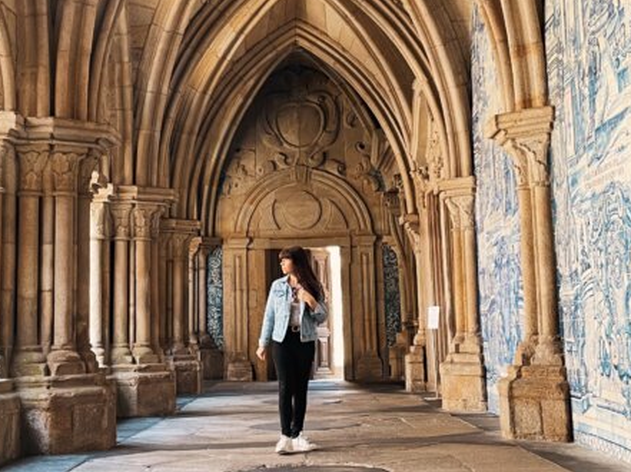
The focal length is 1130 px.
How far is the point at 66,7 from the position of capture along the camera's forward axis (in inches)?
339

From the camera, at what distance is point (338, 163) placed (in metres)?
21.3

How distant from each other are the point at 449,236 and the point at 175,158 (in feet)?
16.4

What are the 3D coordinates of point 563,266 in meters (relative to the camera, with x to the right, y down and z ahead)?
(1.86, 0.22, 8.64)

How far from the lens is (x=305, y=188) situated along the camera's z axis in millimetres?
21235

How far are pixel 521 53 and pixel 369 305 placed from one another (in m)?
12.5

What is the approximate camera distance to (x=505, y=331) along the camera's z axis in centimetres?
1082

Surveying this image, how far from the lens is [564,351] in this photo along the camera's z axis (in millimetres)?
8634

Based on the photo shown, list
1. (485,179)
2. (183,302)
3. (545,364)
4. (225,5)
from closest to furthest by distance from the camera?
(545,364), (485,179), (225,5), (183,302)

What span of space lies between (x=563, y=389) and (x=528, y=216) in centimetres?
137

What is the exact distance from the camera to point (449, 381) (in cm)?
1210

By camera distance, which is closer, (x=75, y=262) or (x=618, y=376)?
(x=618, y=376)

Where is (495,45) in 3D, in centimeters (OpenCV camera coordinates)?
(150, -159, 934)

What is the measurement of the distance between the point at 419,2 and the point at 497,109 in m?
2.33

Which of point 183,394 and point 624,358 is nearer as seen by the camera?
point 624,358

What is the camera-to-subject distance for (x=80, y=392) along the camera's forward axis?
8384 mm

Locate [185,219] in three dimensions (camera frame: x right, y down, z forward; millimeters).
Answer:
(-2072, -268, 17951)

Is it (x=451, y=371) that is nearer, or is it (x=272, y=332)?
(x=272, y=332)

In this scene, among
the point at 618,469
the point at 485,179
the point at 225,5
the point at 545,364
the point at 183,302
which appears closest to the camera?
the point at 618,469

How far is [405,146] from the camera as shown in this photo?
17723 millimetres

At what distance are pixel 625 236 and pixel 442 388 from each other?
5934mm

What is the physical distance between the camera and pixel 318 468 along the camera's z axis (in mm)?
6738

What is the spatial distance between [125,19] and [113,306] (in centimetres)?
341
